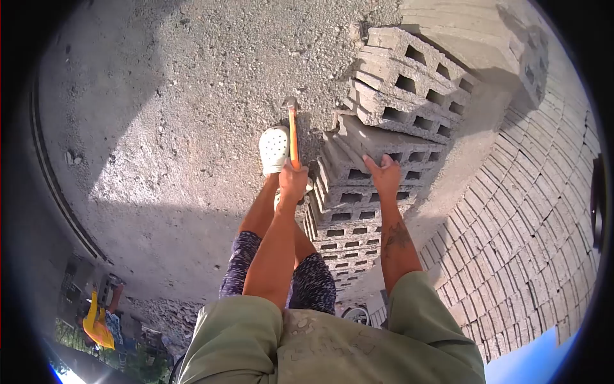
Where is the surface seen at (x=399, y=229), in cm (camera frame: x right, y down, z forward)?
(20.4, 5.7, 38.9)

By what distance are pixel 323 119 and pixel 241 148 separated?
1.078 ft

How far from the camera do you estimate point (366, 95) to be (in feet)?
1.560

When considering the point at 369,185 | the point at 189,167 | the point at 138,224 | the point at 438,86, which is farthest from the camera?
the point at 138,224

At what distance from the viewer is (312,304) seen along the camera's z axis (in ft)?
1.536

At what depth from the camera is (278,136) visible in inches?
25.21

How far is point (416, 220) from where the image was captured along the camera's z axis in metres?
1.210

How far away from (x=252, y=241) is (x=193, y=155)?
505 mm

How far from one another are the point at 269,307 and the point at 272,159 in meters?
0.537

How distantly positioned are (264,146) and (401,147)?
46.2 centimetres

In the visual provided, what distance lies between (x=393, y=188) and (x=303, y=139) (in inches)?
15.97

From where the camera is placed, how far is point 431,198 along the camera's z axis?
3.527ft

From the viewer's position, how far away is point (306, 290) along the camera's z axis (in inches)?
20.06

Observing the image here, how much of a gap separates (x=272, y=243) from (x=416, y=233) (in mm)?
1327

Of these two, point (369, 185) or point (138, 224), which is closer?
point (369, 185)

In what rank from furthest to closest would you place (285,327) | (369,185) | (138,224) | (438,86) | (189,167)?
(138,224) → (189,167) → (369,185) → (438,86) → (285,327)

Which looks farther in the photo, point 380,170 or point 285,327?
point 380,170

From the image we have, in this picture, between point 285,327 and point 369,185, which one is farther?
point 369,185

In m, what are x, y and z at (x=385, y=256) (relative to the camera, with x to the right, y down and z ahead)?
(0.168, 0.113, 0.384)

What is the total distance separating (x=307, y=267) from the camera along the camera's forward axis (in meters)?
0.558

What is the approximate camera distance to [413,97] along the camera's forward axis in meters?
0.432

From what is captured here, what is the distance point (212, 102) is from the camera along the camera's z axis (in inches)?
22.49

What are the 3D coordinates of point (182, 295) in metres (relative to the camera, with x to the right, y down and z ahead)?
(-1.354, 1.006, 1.661)
